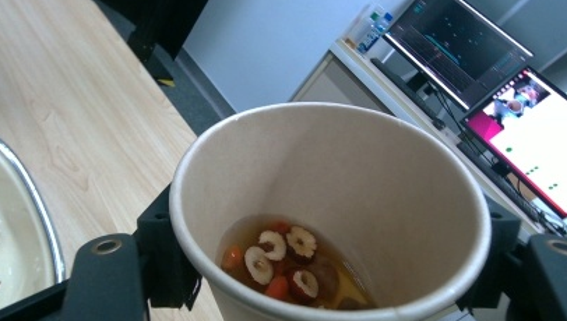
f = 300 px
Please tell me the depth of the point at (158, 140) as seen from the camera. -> 16.4 in.
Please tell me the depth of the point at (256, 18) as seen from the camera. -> 59.4 in.
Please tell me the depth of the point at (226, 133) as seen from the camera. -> 3.6 in.
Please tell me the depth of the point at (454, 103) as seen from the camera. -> 59.5 in.
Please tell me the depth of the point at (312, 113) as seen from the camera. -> 4.1 in.
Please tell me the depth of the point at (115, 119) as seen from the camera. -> 15.5 in.
